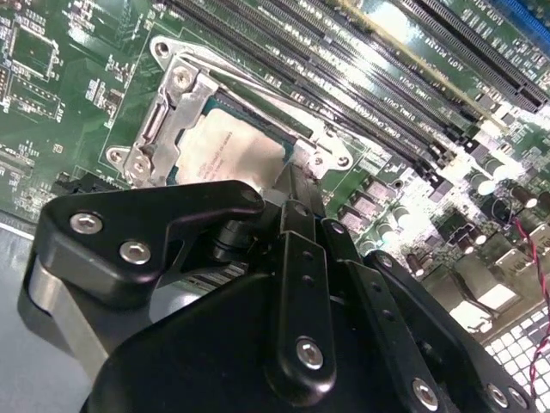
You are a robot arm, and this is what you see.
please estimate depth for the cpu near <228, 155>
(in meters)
The cpu near <228, 155> sits about 0.158 m away.
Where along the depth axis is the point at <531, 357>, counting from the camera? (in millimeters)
The depth is 163 mm.
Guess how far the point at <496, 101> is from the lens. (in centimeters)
Roughly 15.3 cm from the viewpoint.
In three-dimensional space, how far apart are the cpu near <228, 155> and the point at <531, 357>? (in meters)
Close to 0.176 m.
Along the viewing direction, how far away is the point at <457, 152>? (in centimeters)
It's roughly 15.0 cm from the lens.
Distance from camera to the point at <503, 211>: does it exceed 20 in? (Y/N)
N
